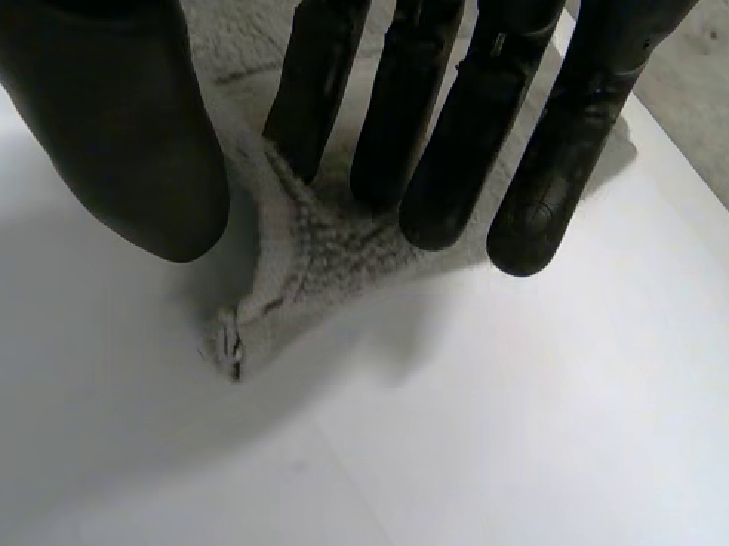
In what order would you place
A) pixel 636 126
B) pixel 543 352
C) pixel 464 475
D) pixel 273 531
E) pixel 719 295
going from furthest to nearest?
pixel 636 126, pixel 719 295, pixel 543 352, pixel 464 475, pixel 273 531

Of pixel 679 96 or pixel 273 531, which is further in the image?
pixel 679 96

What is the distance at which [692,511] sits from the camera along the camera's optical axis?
0.716 ft

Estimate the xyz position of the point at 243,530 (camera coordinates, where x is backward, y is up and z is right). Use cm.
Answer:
(-11.6, -5.1, -2.4)

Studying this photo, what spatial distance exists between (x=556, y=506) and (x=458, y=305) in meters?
0.064

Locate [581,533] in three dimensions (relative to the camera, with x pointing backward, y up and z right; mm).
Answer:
(-172, -76, 63)

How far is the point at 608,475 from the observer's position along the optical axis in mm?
193

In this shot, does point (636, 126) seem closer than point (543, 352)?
No

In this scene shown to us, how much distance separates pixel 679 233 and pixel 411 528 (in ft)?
1.124

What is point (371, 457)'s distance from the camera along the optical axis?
0.141 metres

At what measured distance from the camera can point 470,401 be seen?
170 millimetres

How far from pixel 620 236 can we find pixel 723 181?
301 mm

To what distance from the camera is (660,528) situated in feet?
0.651

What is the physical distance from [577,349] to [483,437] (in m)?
0.073

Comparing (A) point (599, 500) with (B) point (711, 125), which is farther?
(B) point (711, 125)

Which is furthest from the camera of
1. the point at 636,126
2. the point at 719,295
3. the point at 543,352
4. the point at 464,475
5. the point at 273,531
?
the point at 636,126

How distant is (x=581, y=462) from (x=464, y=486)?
5.5 centimetres

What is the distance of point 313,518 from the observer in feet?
0.412

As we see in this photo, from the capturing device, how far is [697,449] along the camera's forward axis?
0.805ft

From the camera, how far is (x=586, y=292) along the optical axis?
0.253 metres

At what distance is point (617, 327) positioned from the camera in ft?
0.837

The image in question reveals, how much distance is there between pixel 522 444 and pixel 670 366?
135mm

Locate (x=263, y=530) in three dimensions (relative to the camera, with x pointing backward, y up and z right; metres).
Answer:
(-0.118, -0.052, -0.021)
